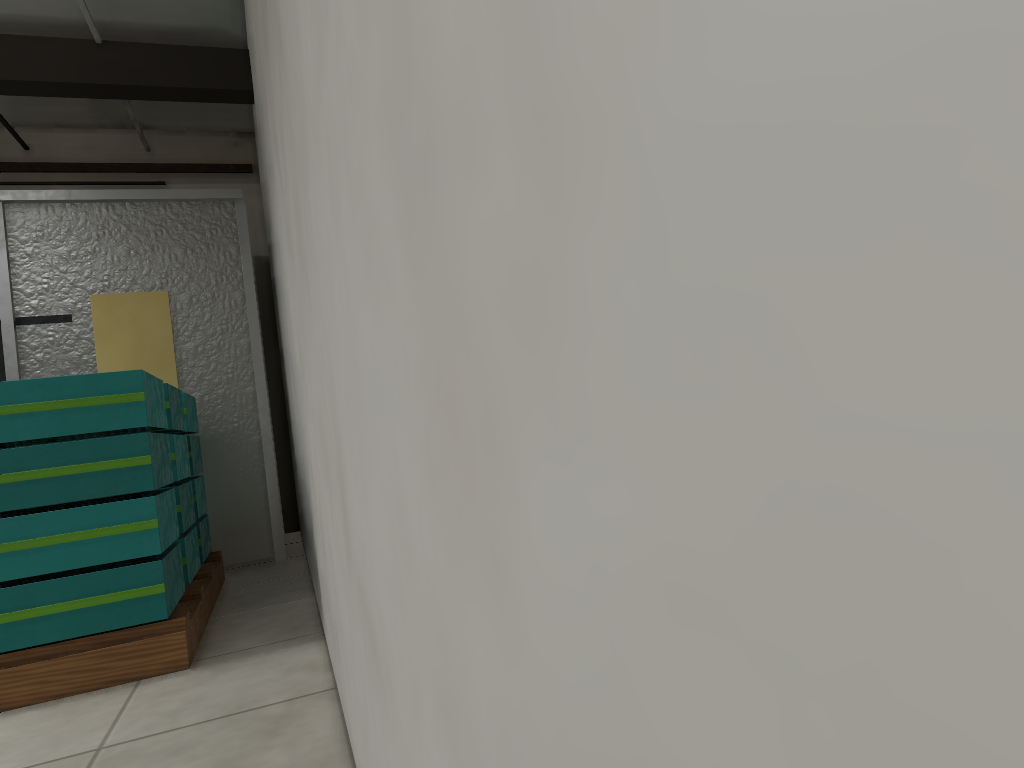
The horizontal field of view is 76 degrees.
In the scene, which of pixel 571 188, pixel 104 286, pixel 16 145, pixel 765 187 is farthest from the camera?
pixel 16 145

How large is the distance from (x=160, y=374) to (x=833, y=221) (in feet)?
13.999

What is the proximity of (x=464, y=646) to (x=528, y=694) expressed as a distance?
0.330 feet

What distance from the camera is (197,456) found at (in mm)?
3517

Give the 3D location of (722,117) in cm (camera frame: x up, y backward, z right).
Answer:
(4.8, -11.9, 3.8)

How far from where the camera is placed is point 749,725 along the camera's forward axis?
5.12 inches

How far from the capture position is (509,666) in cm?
27.9

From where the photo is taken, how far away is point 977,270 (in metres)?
0.079

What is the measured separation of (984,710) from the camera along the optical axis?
3.33 inches

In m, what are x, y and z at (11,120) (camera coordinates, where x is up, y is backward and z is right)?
(1.917, -4.773, -3.641)

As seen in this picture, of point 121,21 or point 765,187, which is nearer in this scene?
point 765,187

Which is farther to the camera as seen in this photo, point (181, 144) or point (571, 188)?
point (181, 144)

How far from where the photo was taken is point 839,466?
0.335 ft

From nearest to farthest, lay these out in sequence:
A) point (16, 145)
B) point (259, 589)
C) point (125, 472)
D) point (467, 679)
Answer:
1. point (467, 679)
2. point (125, 472)
3. point (259, 589)
4. point (16, 145)

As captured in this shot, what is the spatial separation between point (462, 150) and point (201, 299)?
13.570 ft

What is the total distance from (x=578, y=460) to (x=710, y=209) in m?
0.089

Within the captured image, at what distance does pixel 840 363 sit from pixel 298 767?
5.579 feet

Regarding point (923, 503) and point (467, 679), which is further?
point (467, 679)

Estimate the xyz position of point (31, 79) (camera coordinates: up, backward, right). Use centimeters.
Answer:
(168.0, -362.0, -265.1)

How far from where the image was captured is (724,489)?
5.10 inches

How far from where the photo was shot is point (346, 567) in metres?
1.081

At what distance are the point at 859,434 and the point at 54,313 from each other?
445.9 centimetres

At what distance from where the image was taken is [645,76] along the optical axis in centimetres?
14.0
